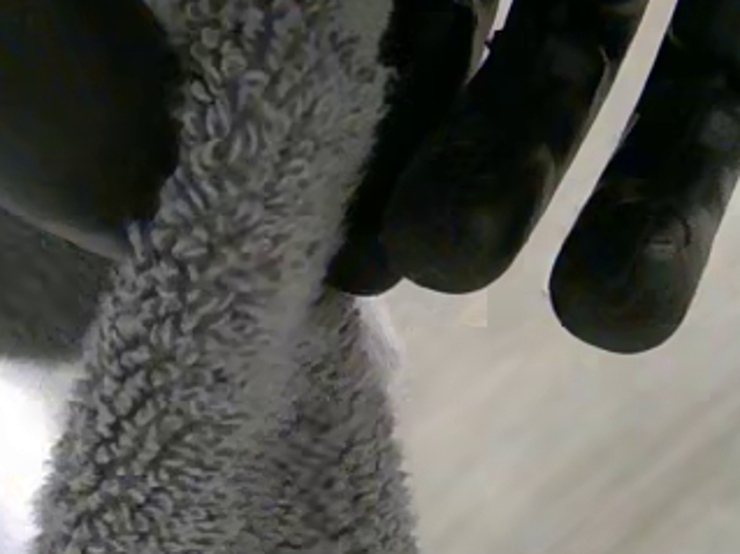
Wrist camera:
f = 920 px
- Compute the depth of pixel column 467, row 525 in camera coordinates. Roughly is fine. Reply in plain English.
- It's 68 cm away.
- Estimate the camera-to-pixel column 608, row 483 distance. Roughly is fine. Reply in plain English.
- 64 cm, roughly.
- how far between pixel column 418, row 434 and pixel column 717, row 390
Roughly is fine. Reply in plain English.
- 23 cm or so.
